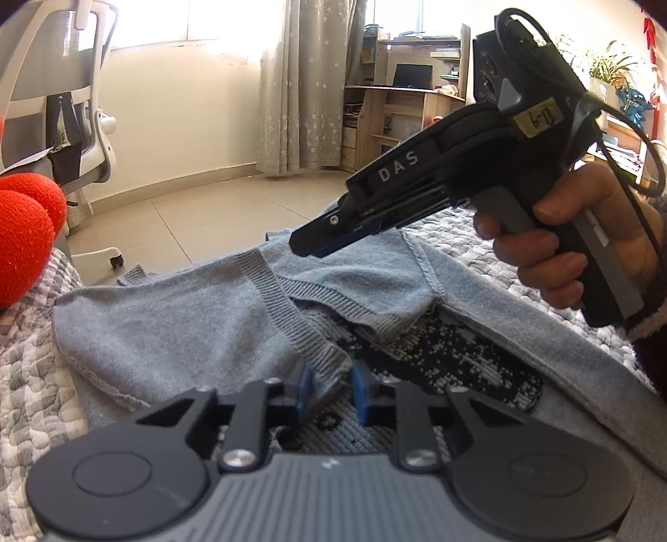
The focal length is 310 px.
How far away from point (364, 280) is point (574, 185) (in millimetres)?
158

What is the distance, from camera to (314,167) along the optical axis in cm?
214.4

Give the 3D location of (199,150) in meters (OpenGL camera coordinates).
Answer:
(-0.869, 0.961, -1.804)

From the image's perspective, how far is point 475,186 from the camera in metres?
0.143

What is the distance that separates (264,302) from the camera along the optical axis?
0.682ft

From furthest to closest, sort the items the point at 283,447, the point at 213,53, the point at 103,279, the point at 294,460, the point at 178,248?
1. the point at 213,53
2. the point at 178,248
3. the point at 103,279
4. the point at 283,447
5. the point at 294,460

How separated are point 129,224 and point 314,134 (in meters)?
1.368

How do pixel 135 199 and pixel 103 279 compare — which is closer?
pixel 103 279

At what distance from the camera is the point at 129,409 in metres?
0.129

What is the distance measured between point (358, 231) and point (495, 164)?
8.2 cm

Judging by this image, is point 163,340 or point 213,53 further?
point 213,53

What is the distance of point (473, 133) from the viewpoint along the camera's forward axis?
0.105 meters

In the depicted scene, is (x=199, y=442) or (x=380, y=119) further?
(x=380, y=119)

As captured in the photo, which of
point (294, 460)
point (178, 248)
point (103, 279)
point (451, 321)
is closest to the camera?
point (294, 460)

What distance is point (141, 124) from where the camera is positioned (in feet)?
4.809

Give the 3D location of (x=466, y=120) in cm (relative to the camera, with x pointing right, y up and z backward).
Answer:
(5.7, 7.1, -10.5)

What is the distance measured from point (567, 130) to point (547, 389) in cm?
14.8

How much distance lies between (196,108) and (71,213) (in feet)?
3.383

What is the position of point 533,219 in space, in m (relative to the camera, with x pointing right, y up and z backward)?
(0.109, 0.039, -0.136)

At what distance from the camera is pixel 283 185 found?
6.272ft

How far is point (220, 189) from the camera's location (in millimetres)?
1830

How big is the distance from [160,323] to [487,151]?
0.213 meters

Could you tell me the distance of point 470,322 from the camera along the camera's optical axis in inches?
7.75
